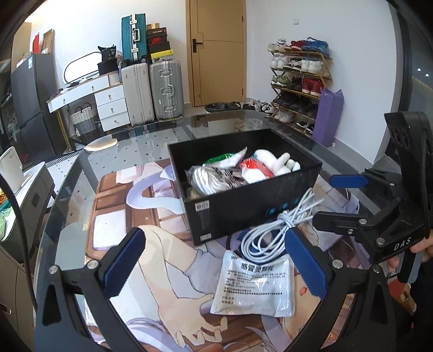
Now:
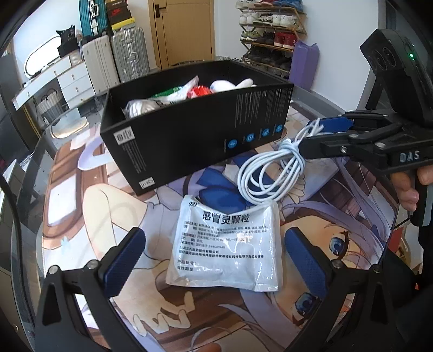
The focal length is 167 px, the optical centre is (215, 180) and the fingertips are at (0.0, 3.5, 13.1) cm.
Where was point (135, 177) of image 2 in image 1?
[199, 232]
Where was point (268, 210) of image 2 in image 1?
[286, 262]
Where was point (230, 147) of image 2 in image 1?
[270, 213]
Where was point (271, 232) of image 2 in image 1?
[287, 277]
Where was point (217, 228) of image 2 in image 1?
[251, 274]
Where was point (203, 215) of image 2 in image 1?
[241, 266]
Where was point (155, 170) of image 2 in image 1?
[213, 229]
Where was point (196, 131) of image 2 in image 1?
[250, 204]
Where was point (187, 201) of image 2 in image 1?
[229, 255]
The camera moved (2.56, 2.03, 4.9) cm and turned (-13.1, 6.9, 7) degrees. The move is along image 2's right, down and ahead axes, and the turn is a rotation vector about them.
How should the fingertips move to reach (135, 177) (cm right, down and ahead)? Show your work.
In image 1: (199, 232)
Lens distortion: too large to triangulate
Depth by eye: about 12.6 cm
Right of the camera: about -6.6 cm
Down from the camera: about -0.2 cm
Offset = (right, down, depth) - fingertips = (-6.6, -0.2, 12.6) - (0.0, 3.5, 13.1) = (-6.6, -3.7, -0.5) cm
Between the fingers? no
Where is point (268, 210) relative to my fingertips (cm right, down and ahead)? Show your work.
In image 1: (286, 262)
Lens distortion: too large to triangulate
Depth by eye: about 11.8 cm
Right of the camera: about 3.9 cm
Down from the camera: about 2.2 cm
Offset = (right, down, depth) - fingertips = (3.9, 2.2, 11.8) - (0.0, 3.5, 13.1) = (3.9, -1.3, -1.3) cm
Between the fingers? maybe
